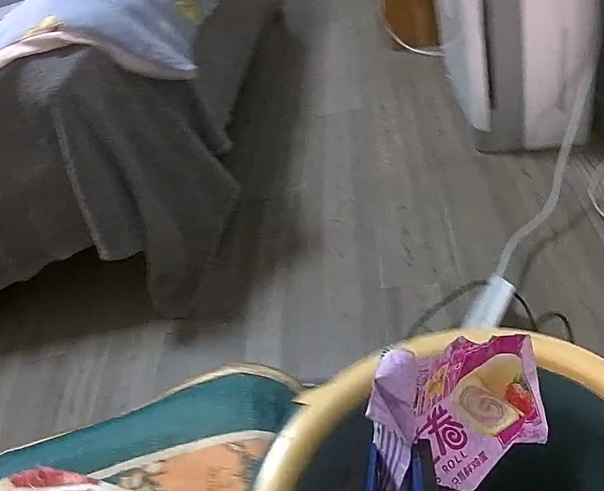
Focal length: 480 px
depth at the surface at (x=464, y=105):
915 millimeters
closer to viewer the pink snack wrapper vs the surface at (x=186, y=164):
the pink snack wrapper
